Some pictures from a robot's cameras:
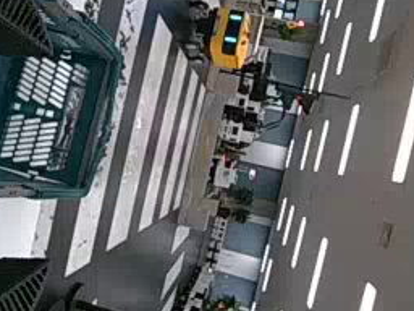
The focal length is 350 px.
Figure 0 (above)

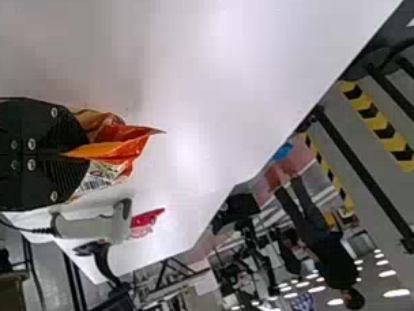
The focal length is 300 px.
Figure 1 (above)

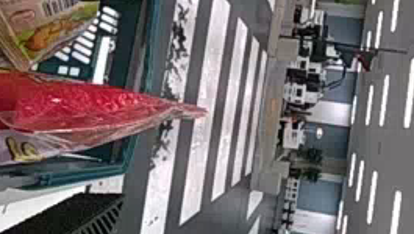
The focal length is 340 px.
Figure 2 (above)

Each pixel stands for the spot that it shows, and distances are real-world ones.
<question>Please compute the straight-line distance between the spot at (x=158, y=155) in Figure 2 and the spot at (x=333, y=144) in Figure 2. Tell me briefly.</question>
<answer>roughly 1361 centimetres</answer>
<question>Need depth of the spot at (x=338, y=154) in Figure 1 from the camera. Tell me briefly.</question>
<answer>Looks like 261 centimetres.</answer>
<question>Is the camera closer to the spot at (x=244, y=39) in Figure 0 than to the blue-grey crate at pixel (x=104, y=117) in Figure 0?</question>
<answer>no</answer>
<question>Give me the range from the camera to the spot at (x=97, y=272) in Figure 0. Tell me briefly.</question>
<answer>312 centimetres.</answer>
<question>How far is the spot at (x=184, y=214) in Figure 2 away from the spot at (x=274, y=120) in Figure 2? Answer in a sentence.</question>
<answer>It comes to 446 centimetres.</answer>
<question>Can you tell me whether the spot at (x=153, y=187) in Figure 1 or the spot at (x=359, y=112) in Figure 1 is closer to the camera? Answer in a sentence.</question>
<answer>The spot at (x=153, y=187) in Figure 1 is closest.</answer>
